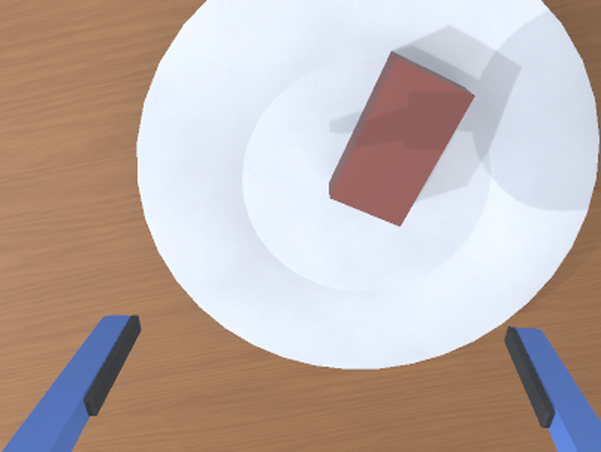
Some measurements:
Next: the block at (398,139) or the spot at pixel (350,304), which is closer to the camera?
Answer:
block at (398,139)
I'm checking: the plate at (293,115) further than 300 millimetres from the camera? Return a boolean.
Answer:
false
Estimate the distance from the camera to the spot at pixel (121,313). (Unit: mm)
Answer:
285
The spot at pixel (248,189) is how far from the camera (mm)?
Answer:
243
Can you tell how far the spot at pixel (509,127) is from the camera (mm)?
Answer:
220
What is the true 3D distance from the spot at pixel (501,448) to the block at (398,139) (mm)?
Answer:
240
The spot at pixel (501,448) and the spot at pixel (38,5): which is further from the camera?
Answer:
spot at pixel (501,448)
